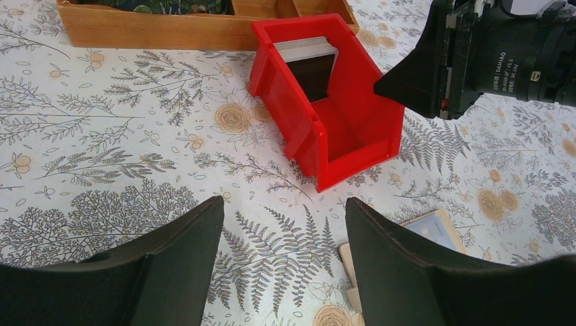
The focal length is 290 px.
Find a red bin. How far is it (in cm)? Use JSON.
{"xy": [341, 130], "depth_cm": 37.0}
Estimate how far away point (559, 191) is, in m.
0.465
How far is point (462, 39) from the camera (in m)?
0.210
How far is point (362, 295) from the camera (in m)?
0.119
